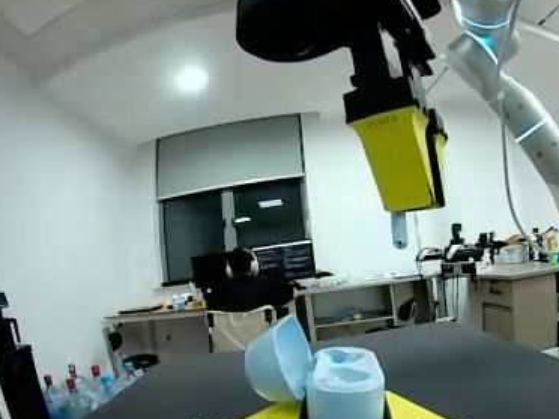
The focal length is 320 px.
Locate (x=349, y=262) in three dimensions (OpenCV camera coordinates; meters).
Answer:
(0.589, 0.442, 2.604)

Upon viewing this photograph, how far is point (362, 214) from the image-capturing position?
2691 mm

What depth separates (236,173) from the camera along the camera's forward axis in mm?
3048

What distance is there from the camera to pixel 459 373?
0.324 m

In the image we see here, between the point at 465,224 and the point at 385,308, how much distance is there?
105.5 centimetres

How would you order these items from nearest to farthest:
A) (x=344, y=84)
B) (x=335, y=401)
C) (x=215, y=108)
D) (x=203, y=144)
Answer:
(x=335, y=401) → (x=344, y=84) → (x=215, y=108) → (x=203, y=144)

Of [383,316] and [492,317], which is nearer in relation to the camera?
[492,317]

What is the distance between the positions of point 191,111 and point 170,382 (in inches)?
106.18

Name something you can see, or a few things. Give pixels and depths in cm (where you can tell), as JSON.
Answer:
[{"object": "case", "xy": [340, 412], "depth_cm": 7.7}, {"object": "lid", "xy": [275, 356]}]

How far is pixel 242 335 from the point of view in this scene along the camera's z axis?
173.9cm

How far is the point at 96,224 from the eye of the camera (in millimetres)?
2458

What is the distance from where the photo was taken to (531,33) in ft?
4.953

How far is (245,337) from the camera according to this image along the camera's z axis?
1.734 meters

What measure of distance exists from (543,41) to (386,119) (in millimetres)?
2694

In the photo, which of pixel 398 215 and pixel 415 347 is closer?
pixel 398 215

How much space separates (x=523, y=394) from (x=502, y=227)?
279.3 centimetres

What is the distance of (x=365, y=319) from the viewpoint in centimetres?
230.6

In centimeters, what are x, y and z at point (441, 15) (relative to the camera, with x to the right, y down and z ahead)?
(96.2, -138.5, 165.1)
